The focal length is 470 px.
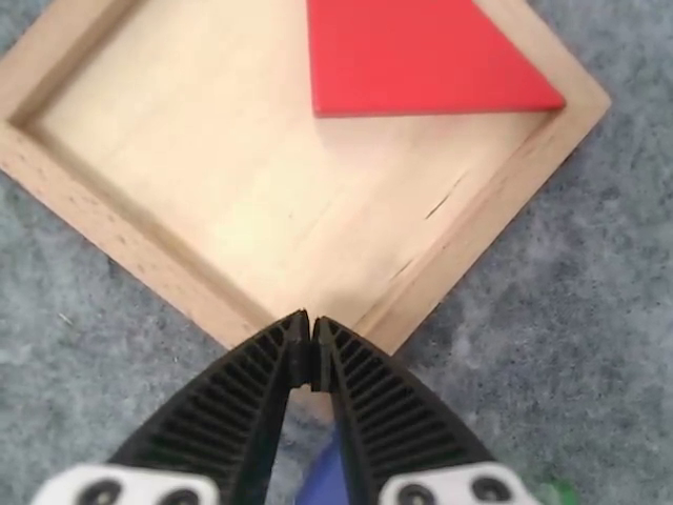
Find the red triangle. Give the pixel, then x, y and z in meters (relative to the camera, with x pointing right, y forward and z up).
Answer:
[421,57], at (0.019, 0.124, 0.051)

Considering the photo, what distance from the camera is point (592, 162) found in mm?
143

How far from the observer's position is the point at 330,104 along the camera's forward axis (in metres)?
0.123

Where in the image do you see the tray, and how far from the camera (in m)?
(127, 242), 0.122 m

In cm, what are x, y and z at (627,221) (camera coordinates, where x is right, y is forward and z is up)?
(8.7, 14.7, 1.0)

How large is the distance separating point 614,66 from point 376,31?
74 mm

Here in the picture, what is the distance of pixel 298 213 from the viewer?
13.3cm

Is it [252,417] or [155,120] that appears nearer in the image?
[252,417]

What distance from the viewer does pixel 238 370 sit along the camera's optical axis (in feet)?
0.329

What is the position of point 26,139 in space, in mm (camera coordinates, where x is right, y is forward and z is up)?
(-79, 117, 28)

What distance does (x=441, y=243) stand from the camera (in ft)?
0.446

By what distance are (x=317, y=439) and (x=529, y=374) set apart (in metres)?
0.069

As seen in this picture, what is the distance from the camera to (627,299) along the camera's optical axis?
151 millimetres

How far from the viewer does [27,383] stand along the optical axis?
0.130m

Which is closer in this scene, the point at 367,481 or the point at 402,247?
the point at 367,481

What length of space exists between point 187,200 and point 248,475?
76 millimetres

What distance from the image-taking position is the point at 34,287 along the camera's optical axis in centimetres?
12.8

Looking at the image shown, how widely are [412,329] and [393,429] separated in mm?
50
